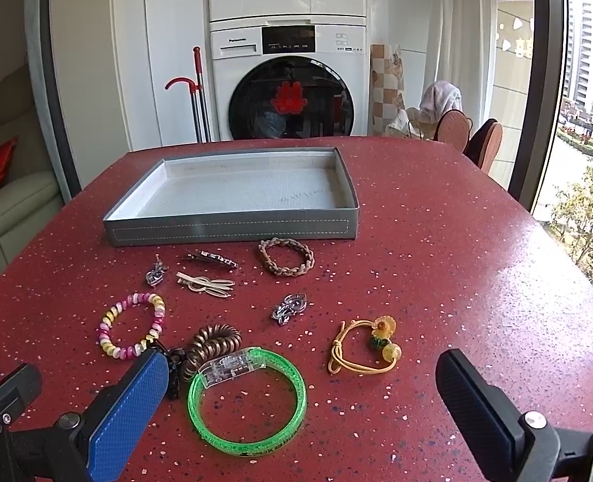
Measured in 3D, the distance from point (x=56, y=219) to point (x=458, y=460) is 60.8 cm.
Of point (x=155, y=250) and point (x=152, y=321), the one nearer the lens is point (x=152, y=321).
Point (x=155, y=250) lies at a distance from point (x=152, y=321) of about 11.8 cm.
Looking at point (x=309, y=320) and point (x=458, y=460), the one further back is point (x=309, y=320).
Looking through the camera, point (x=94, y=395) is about 17.9 cm away.
